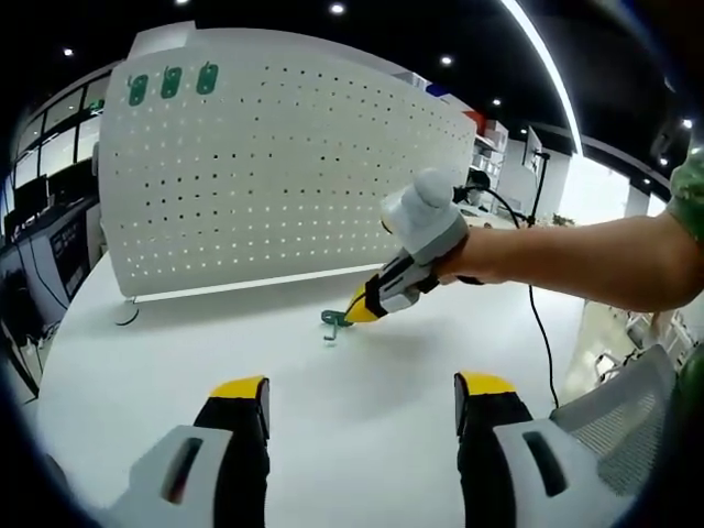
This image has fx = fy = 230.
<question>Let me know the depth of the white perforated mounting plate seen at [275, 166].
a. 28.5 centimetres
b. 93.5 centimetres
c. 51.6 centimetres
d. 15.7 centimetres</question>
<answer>a</answer>
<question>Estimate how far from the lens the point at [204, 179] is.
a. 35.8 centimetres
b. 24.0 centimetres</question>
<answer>b</answer>
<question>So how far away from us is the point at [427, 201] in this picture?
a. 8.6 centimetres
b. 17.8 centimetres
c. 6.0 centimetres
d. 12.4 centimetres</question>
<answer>b</answer>
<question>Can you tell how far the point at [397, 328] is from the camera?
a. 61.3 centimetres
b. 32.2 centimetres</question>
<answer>b</answer>
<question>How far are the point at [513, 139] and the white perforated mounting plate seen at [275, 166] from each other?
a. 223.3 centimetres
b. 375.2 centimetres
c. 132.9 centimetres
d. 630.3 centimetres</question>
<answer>d</answer>
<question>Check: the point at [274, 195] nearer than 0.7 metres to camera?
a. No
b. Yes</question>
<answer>b</answer>
